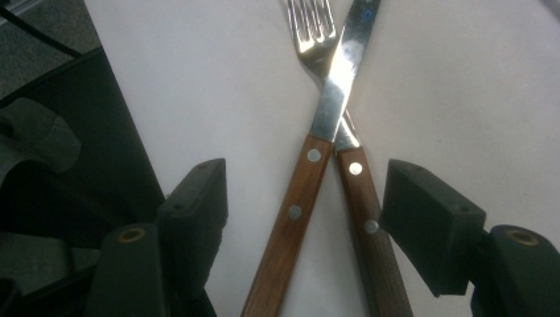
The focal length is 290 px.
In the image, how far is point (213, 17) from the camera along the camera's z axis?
17.1cm

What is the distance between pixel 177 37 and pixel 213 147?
7.2cm

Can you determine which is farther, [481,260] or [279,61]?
[279,61]

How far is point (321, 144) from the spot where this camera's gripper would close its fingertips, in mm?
33

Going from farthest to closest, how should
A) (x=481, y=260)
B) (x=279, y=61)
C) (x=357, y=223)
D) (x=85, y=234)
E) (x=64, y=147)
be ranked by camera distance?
(x=64, y=147), (x=85, y=234), (x=279, y=61), (x=357, y=223), (x=481, y=260)

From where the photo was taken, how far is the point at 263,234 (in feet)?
0.474

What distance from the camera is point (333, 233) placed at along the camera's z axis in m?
0.140

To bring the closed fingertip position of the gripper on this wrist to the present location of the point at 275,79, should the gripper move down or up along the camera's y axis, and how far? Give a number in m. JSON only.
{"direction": "up", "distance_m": 0.050}

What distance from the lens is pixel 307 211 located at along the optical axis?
0.446 feet

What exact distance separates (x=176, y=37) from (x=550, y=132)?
0.670 feet

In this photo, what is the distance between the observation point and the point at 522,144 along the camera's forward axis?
138 mm

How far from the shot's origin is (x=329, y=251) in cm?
13.9

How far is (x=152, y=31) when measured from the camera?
174 mm

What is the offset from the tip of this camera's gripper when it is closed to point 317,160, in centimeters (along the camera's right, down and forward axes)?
(1.0, -0.6, 2.6)

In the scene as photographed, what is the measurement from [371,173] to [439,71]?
0.065 meters

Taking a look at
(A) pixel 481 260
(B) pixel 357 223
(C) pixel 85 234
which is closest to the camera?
(A) pixel 481 260

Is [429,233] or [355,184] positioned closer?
[429,233]

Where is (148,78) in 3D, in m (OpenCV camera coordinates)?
(-0.077, -0.047, 0.168)

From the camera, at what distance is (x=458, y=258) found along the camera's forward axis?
0.223 ft

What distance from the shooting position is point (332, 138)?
0.468 feet

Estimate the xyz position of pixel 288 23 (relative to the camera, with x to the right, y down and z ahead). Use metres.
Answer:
(0.005, -0.078, 0.164)

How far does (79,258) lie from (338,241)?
18.6 centimetres

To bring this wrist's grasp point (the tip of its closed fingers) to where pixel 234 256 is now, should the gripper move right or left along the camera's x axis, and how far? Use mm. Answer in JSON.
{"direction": "left", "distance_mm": 31}

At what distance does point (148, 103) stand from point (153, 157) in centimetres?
3.2

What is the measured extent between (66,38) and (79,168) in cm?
97.4

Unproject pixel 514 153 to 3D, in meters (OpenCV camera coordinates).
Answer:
(0.114, -0.002, 0.138)
